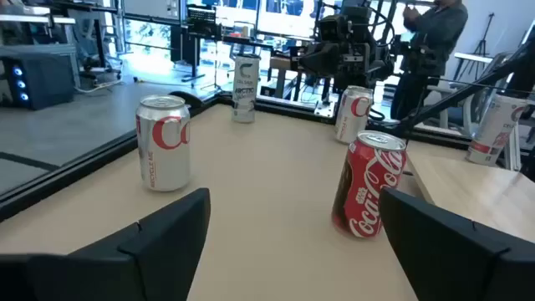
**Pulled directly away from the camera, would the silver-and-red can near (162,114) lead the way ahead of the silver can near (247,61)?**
No

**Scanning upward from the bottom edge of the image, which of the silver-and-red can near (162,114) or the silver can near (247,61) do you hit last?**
The silver can

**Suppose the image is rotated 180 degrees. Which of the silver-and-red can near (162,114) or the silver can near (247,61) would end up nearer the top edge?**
The silver-and-red can

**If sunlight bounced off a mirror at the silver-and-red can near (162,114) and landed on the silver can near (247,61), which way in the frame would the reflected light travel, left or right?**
Right

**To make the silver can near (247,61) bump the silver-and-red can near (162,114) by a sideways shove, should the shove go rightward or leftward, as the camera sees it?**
Leftward

